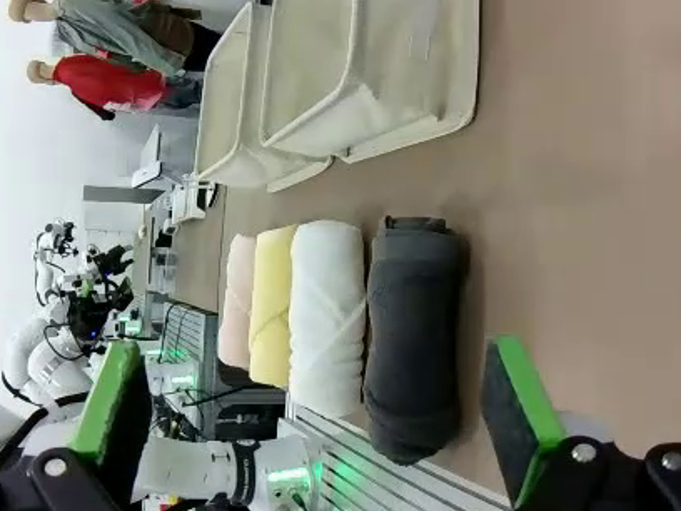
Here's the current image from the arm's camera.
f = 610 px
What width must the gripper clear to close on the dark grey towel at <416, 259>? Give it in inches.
2.9in

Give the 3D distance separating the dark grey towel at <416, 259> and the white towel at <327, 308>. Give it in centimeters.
18.1cm

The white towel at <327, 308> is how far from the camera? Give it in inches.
25.4in

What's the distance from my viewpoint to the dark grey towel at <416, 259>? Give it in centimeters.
49.4cm

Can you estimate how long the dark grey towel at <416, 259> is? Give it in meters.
0.208m

